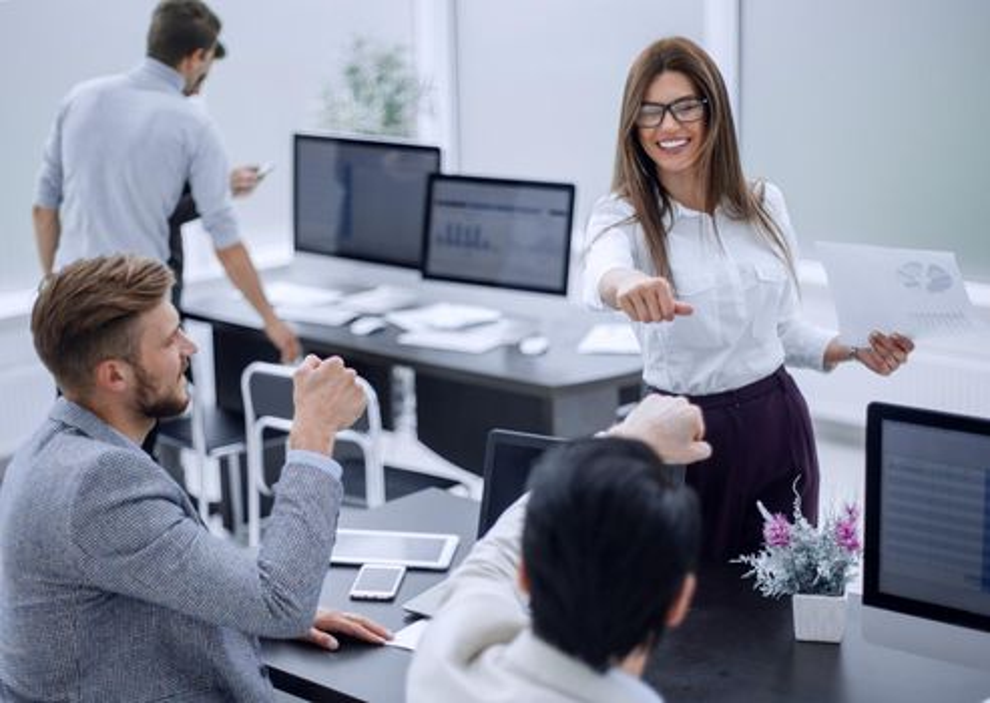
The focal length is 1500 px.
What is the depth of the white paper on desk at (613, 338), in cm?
444.9
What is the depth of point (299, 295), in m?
5.21
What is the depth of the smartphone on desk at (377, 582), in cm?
244.3
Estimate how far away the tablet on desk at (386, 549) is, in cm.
259.6
